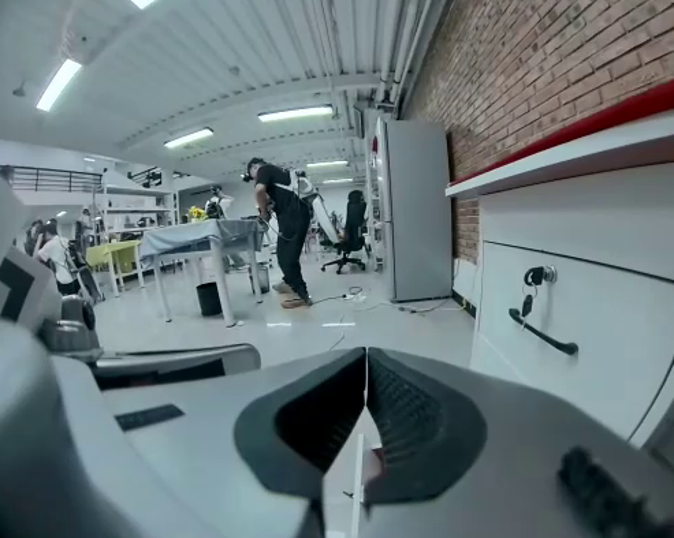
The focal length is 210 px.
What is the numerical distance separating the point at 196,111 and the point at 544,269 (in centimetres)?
449.3

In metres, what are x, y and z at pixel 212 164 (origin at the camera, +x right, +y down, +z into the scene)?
(-2.798, -2.199, 3.916)

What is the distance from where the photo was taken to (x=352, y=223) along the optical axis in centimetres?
281.8

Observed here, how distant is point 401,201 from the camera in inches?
57.39

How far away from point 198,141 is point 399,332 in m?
5.128

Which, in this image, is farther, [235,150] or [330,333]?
[235,150]

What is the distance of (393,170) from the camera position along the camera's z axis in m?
1.409

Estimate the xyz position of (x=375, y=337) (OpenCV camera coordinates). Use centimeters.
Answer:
(22.2, 41.9, 120.3)

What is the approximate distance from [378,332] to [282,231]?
3.629 ft

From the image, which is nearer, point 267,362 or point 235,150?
point 267,362

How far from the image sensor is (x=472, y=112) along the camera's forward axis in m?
0.937

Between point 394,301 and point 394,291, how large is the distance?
0.114 metres

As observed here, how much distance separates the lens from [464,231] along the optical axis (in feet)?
4.486

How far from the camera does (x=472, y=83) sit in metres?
0.829

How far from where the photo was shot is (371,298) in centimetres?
184.8

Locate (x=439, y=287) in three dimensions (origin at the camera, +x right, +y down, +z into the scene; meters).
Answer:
(0.843, 0.167, 1.575)

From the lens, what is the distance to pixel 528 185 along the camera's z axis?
0.165 meters

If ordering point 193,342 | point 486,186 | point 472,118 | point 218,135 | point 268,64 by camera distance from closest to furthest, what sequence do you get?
point 486,186 < point 472,118 < point 193,342 < point 268,64 < point 218,135

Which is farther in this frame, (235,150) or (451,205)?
(235,150)

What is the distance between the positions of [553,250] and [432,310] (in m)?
1.405

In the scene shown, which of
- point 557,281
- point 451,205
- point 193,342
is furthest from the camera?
point 451,205

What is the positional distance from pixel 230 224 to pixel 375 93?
320.2 centimetres

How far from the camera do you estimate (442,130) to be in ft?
4.185
